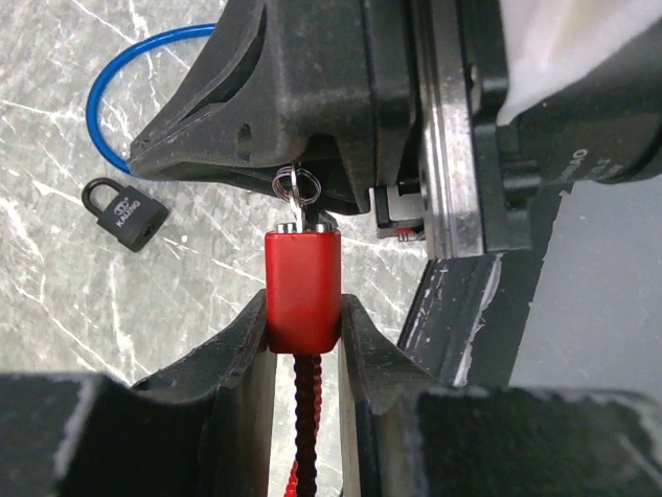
narrower than 9 cm, the small black padlock?
Yes.
How long is the red lock, measured along its longest visible side?
Around 3.0 cm.
Which is further into the scene, the red lock or the small black padlock?
The small black padlock.
What width must the gripper clear to close on the red lock?
Around 1.8 cm.
Compute the real length of the small black padlock.
Around 9.4 cm.
